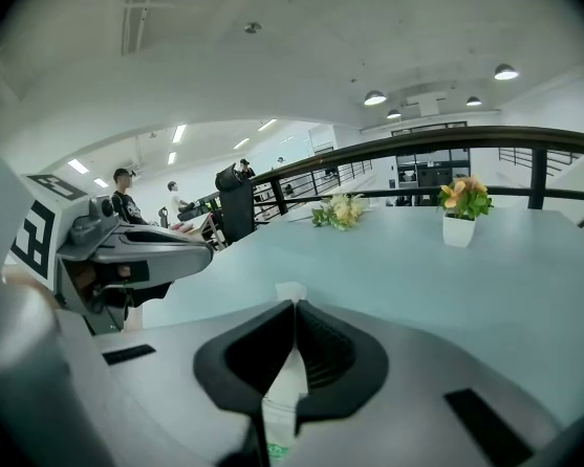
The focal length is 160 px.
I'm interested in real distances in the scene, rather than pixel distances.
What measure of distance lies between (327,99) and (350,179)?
2.67m

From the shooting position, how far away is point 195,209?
2874 millimetres

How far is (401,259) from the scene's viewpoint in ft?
0.92

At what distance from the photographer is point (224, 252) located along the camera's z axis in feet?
1.93

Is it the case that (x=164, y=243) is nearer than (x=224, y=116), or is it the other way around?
(x=164, y=243)

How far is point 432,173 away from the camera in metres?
4.80

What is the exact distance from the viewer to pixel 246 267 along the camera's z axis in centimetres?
44.0

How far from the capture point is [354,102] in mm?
4129

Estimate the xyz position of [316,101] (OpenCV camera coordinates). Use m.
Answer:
(0.568, -3.277, 3.148)

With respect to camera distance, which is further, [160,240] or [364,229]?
[364,229]

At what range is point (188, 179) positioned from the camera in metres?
4.70

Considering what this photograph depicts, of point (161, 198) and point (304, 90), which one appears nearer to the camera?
point (304, 90)

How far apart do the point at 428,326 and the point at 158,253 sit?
1.008 feet

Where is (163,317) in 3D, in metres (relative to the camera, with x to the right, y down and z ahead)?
(-0.319, 0.211, 0.308)

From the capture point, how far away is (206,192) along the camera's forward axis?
16.580 feet

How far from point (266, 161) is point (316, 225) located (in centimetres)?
548.3

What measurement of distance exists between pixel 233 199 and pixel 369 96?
3.62 meters
